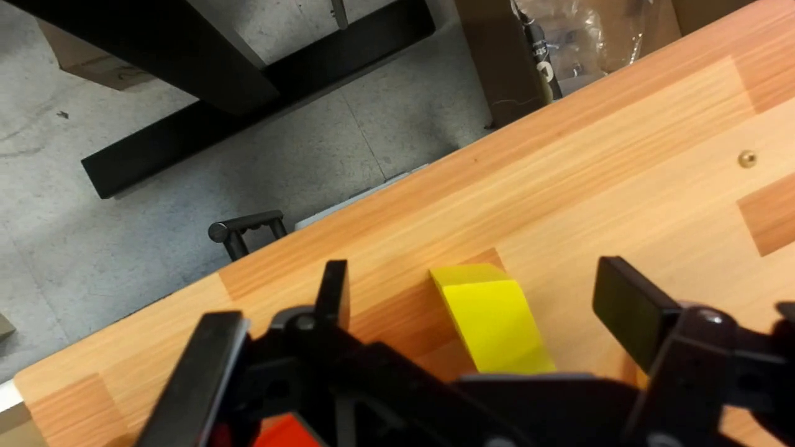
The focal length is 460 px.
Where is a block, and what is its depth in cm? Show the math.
Position in the image: (499, 325)
Edges: (460, 335), (528, 304)
Apparent size = sqrt((528 - 460)^2 + (335 - 304)^2) = 75 px
True size ≈ 2.8 cm
Depth = focal length * true size / apparent size = 460 * 2.8 / 75 = 17.2 cm
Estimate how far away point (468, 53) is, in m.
0.79
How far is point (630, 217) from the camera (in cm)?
21.1
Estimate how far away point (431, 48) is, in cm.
79.2
